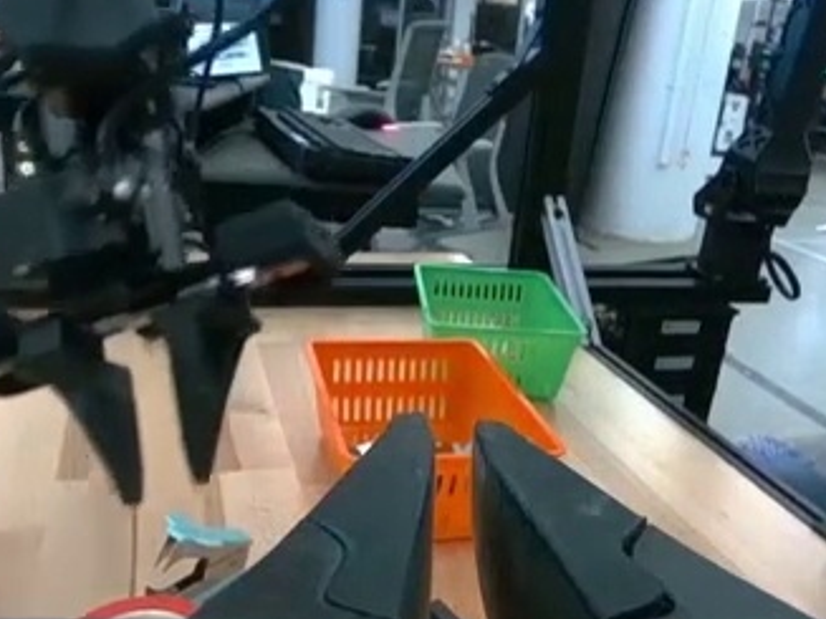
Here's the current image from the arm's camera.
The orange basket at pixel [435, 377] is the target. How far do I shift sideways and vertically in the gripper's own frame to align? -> 1.0 inches right, then 6.6 inches down
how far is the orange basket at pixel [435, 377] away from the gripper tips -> Around 16.6 inches
